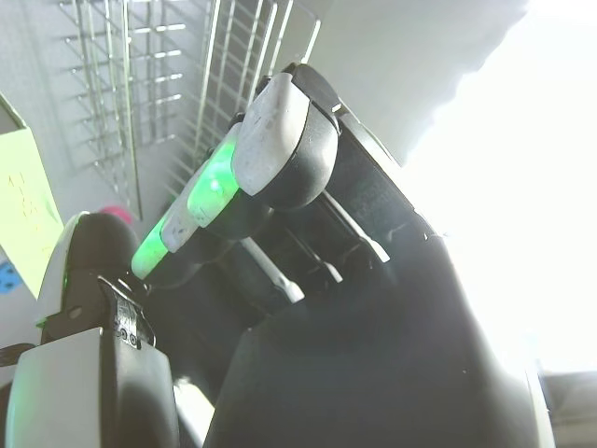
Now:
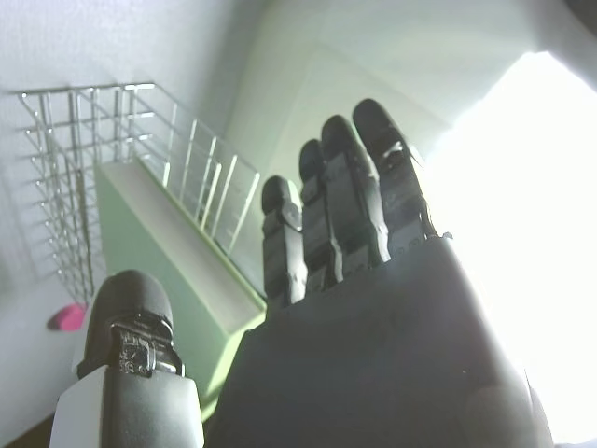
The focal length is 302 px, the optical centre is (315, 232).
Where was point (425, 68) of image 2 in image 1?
out of view
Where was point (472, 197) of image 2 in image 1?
[554, 83]
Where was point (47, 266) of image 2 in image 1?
[82, 155]
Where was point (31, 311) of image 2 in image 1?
[69, 207]
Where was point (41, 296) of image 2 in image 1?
[78, 191]
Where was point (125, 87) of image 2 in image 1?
out of view
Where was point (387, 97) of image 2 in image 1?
out of view
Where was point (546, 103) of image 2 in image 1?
out of view
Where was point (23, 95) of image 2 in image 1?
out of view
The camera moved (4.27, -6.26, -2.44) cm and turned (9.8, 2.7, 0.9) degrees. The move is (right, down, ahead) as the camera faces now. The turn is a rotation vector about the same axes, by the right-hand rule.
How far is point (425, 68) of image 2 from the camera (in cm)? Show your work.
Match in image 1: out of view, so can't triangulate
Depth ≈ 33.4 cm
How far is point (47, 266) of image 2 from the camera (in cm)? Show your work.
Match in image 1: (82, 155)
Lens distortion: small
Without the rotation = (82, 155) rotated by (-9.8, -2.7, -0.9) degrees = (65, 210)
Shift in y = 210 − 266 = -56 px
Pixels from centre = 210 − 232 = -22 px
Depth = (focal length × move down − pixels from centre × move ahead) ÷ shift = (302 × (-6.26) − (-22) × (-2.44)) ÷ (-56) = (-1890.52 − 53.68) ÷ (-56) = -1944.2 ÷ (-56) = 34.7 cm
